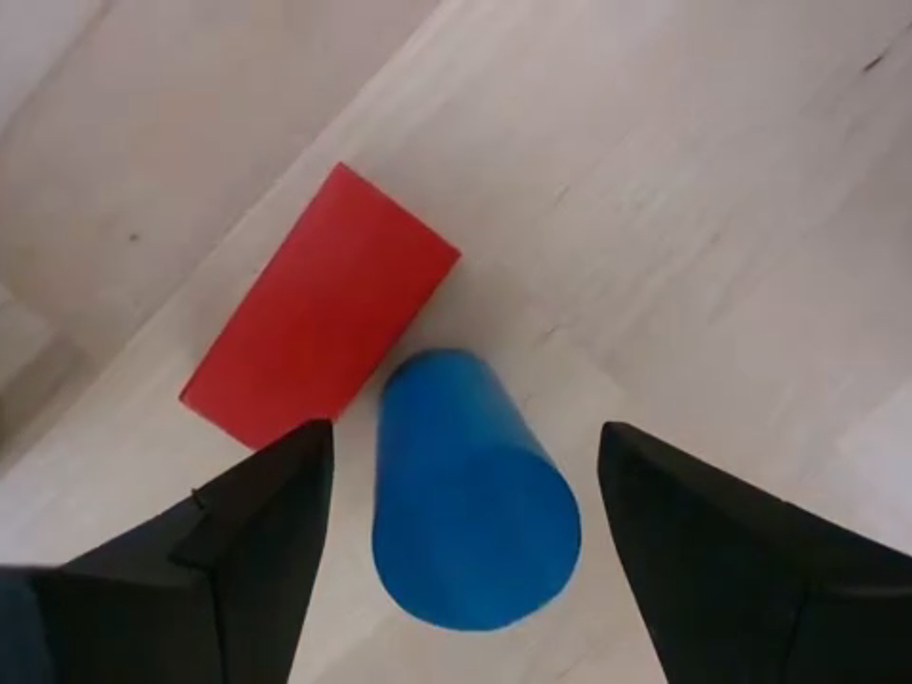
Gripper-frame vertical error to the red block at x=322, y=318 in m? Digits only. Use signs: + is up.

+0.016

